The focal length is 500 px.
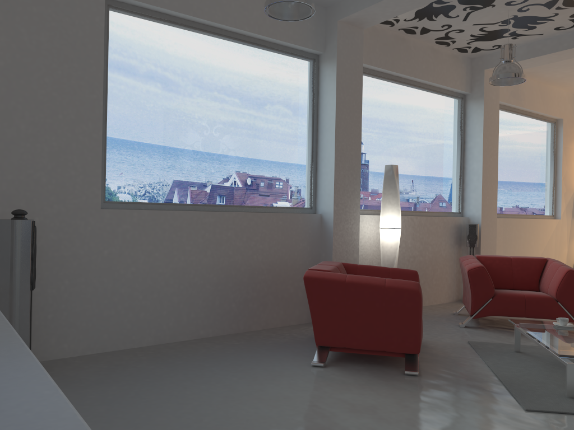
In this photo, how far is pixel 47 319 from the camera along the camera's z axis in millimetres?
3896

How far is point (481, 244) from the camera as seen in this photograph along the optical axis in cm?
706

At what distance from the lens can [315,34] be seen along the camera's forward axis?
17.9ft

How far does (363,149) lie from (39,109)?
3.64 m

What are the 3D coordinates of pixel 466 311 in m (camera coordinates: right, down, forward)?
(2.29, 1.23, 6.35)

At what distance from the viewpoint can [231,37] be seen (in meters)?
4.97

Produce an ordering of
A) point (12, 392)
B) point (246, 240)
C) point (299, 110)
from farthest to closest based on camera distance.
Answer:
point (299, 110) → point (246, 240) → point (12, 392)

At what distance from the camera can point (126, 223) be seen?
426 centimetres

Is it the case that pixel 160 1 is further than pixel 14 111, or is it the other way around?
pixel 160 1

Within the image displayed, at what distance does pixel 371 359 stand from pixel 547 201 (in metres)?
6.30

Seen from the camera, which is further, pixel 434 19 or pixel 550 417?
pixel 434 19

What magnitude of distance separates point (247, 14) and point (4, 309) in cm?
343

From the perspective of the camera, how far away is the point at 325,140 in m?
5.52

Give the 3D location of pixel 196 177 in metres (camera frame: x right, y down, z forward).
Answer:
(-0.87, -0.36, 4.78)

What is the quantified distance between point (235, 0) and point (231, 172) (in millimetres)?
1683

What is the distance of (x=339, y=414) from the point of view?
2.96m

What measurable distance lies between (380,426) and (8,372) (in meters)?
1.98

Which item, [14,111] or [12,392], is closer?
[12,392]

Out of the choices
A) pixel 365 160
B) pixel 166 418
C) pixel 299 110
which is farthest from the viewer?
pixel 365 160

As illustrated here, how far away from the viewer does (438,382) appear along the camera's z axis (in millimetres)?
3585

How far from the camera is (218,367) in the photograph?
12.5ft

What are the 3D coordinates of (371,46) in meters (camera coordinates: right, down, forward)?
(1.02, -2.04, 5.99)

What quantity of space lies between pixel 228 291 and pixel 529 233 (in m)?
5.72
